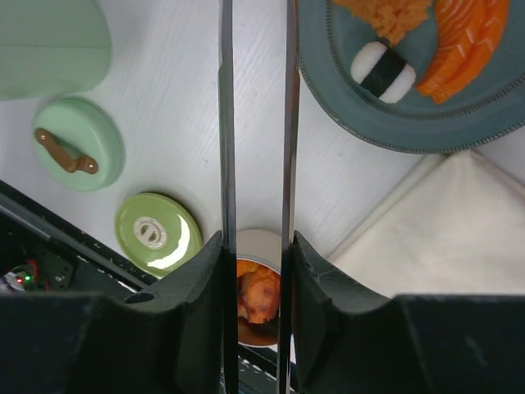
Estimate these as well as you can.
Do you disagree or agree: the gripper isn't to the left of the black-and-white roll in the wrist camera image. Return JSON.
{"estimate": "disagree"}
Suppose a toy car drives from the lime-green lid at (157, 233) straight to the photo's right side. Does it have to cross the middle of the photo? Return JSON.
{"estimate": "yes"}
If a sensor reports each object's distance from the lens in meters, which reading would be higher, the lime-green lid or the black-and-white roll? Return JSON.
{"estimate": "the lime-green lid"}
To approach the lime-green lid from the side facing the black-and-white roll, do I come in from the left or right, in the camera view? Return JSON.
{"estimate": "right"}
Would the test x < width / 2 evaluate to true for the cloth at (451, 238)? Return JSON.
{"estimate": "no"}
